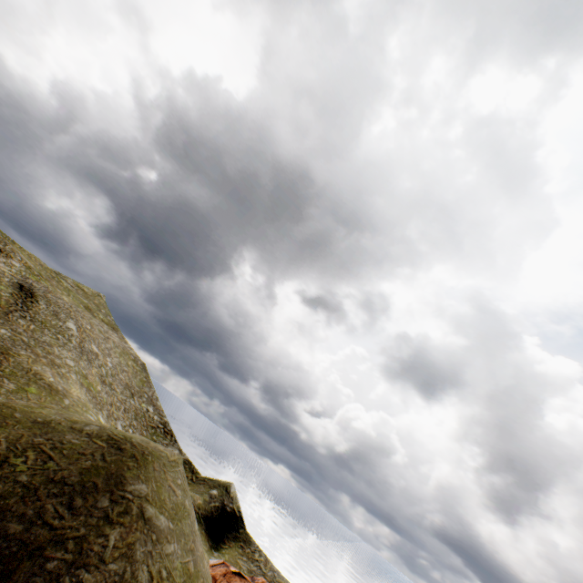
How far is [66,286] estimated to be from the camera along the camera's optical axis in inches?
2291

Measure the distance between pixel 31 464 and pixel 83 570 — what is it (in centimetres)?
655

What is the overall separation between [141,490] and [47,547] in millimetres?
5063

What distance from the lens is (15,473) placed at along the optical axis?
1529cm

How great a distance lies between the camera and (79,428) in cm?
2045

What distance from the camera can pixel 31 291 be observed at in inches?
1559

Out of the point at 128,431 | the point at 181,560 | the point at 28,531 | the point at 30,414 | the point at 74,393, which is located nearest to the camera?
the point at 28,531

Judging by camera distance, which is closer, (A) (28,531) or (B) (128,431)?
(A) (28,531)

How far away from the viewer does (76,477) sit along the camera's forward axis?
641 inches

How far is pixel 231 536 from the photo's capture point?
33.7m

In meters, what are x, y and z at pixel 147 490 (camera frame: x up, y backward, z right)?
(-12.30, -18.02, -8.92)

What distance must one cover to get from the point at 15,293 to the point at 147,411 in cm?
2412

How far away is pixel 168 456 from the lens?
21.7m

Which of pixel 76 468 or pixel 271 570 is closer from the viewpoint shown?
pixel 76 468

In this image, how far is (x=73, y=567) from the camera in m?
13.0

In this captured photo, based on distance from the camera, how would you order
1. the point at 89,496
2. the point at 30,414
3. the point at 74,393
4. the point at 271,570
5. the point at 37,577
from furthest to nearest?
the point at 271,570 > the point at 74,393 > the point at 30,414 > the point at 89,496 > the point at 37,577

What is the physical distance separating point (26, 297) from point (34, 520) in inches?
1327

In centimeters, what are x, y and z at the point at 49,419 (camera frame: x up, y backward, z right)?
(-897, -2044, -1696)

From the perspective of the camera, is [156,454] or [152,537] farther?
[156,454]

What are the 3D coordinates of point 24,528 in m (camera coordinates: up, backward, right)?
(-10.80, -13.27, -12.17)

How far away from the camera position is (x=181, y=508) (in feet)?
65.2

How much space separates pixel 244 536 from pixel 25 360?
3066 cm

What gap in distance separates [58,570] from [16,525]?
2.91 meters
